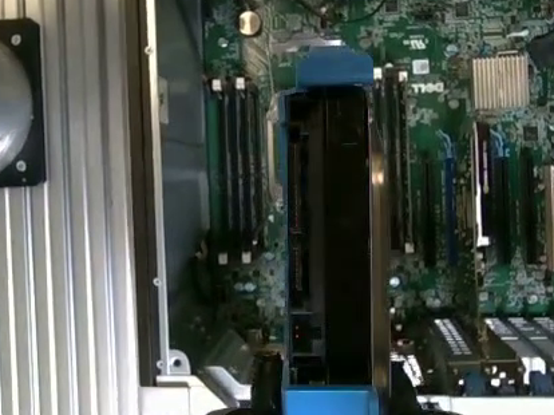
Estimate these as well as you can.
How distant is the motherboard near x=462, y=26 from the silver heatsink near x=501, y=82?
Estimated: 5.8 cm.
Guess how far the silver heatsink near x=501, y=82 is from the lens.
42.4 cm or so.
How much distance separates the camera from the spot at pixel x=299, y=265?
Its depth is about 11.5 cm.
Tell me the distance from the camera to the motherboard near x=462, y=26.
Roughly 43.3 cm.
More than 20 cm between the camera and the spot at pixel x=200, y=329? Reply YES or NO.
YES.
For the log: distance between the spot at pixel x=406, y=35 and the spot at pixel x=345, y=87?
That's roughly 35.9 cm.
i need the depth for the spot at pixel x=47, y=155
Looks like 50.2 cm.
